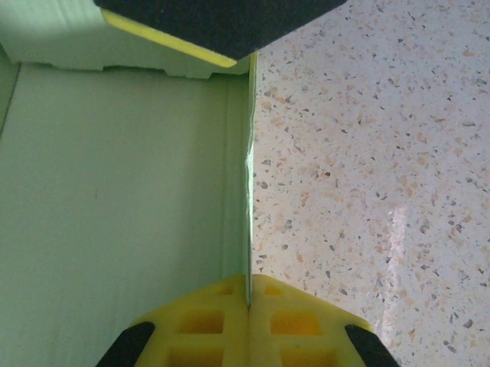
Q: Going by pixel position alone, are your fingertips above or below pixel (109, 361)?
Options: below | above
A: above
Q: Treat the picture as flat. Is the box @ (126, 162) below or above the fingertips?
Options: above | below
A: above
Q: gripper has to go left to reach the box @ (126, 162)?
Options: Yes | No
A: Yes
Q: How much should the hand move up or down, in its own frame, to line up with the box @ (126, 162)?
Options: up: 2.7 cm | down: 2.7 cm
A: up: 2.7 cm
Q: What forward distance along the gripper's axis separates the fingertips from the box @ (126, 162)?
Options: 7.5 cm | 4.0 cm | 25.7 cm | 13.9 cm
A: 4.0 cm
